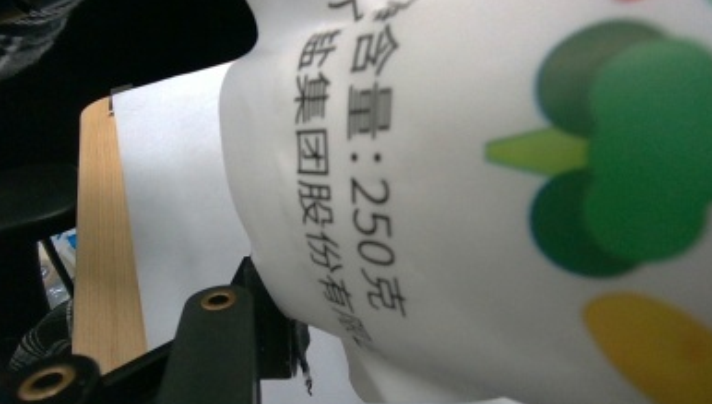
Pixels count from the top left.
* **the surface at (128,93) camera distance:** 13.7 inches
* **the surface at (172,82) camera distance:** 13.8 inches
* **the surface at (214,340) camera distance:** 2.8 inches
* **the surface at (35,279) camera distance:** 13.0 inches
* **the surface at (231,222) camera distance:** 8.5 inches
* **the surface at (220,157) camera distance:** 10.4 inches
